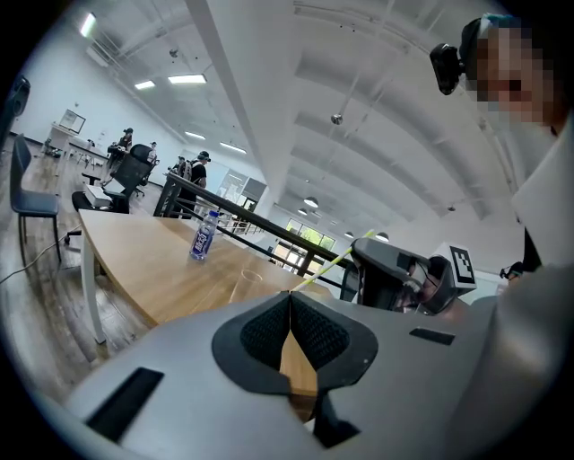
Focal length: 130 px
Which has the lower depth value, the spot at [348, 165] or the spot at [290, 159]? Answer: spot at [348, 165]
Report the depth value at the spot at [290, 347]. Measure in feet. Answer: 1.0
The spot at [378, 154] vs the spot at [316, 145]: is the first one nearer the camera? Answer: Yes
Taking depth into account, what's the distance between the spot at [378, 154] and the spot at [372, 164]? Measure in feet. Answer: 1.2
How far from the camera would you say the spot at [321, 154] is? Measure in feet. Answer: 13.1
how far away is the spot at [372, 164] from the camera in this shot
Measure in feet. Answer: 10.8
